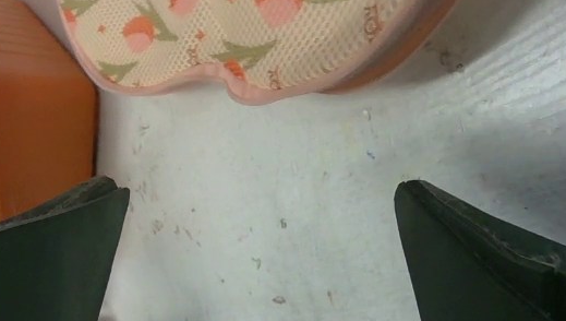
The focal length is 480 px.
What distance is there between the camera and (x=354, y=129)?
19.9 centimetres

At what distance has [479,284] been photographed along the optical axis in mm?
96

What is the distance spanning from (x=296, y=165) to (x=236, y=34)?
0.070 m

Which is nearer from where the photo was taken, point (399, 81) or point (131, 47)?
point (399, 81)

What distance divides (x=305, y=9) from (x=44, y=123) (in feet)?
0.991

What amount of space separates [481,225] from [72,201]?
9.5 centimetres

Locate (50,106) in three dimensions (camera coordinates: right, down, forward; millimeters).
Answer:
(-193, -45, 384)

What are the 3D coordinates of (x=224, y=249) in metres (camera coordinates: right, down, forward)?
(-0.037, 0.055, 0.296)

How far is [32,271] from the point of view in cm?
9.2

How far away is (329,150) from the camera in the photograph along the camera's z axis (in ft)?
0.697

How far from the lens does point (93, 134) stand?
0.432 m

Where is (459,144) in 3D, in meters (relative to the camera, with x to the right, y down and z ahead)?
(0.060, -0.006, 0.164)

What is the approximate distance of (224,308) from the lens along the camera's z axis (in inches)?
12.11

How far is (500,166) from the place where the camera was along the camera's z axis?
6.09 inches

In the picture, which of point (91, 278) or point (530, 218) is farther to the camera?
point (530, 218)

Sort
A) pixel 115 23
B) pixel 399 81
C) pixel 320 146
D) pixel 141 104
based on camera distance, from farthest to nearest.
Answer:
pixel 141 104 > pixel 115 23 > pixel 320 146 > pixel 399 81

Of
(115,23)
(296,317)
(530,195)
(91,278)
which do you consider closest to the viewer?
(91,278)

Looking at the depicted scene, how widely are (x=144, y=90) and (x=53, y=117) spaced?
0.169 meters

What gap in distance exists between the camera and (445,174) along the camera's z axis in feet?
0.559

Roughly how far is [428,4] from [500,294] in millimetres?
77

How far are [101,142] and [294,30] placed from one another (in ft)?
1.049

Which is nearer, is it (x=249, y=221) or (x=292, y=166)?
(x=292, y=166)

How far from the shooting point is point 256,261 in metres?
0.270
